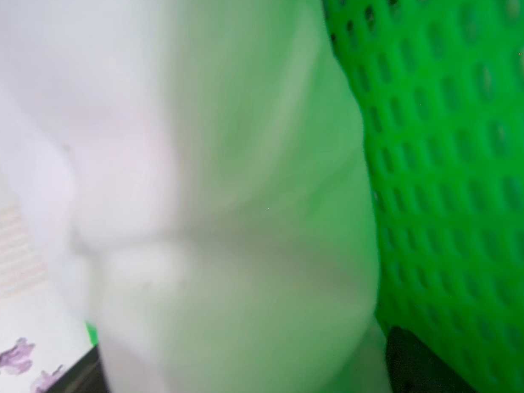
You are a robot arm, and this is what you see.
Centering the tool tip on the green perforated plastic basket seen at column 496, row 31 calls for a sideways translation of 4.4 cm to the right.
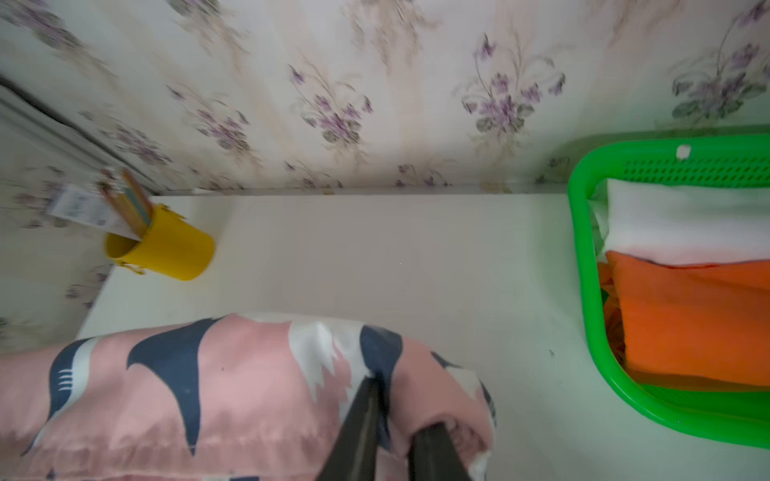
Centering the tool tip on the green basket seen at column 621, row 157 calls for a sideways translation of 28.3 cm to the right.
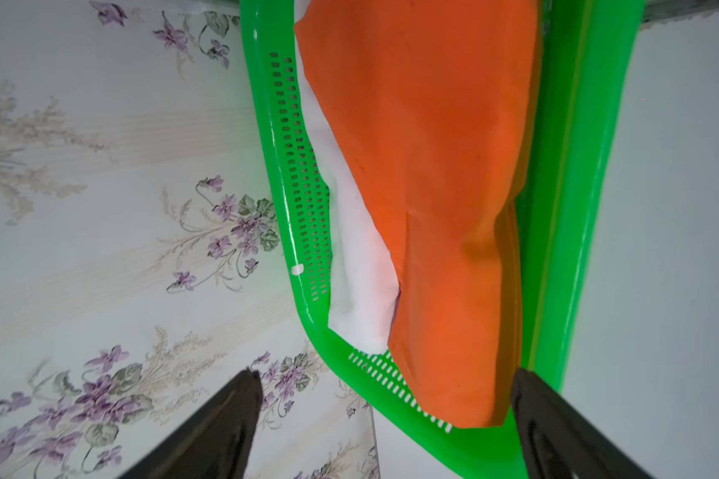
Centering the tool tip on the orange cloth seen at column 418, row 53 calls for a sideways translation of 1.7 cm to the right.
